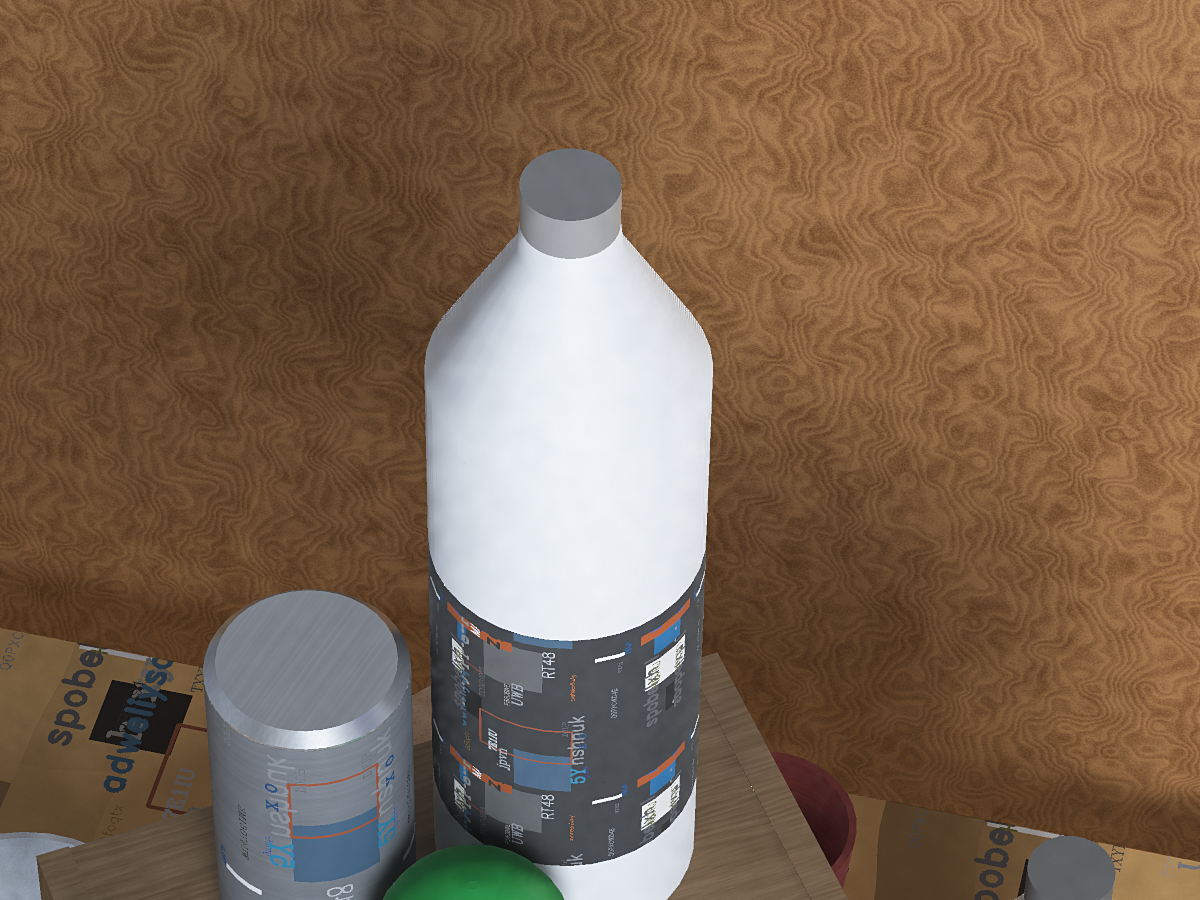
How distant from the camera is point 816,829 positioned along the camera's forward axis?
2.034 metres

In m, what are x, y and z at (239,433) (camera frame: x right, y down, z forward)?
(-0.153, -0.007, 2.157)

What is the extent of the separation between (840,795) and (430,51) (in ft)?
1.102

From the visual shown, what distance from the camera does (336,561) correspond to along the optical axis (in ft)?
7.234

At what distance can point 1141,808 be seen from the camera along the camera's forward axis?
2198mm

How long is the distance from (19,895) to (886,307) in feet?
1.421

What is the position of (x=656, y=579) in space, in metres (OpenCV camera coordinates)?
(0.017, 0.040, 1.565)

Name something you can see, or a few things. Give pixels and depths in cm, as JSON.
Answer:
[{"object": "bottle", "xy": [568, 547], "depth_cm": 153.9}]

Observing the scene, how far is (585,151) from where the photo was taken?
1494mm

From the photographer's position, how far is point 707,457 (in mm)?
1561

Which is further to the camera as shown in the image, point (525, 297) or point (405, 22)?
point (405, 22)

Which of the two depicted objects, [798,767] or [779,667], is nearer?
[798,767]

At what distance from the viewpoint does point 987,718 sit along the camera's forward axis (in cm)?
217.8

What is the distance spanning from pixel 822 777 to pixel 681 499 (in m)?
0.485

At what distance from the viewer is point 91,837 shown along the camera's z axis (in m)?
2.124

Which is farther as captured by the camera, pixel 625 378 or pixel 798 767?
pixel 798 767

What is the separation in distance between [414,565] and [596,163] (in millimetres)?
721

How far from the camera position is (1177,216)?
1.932 metres
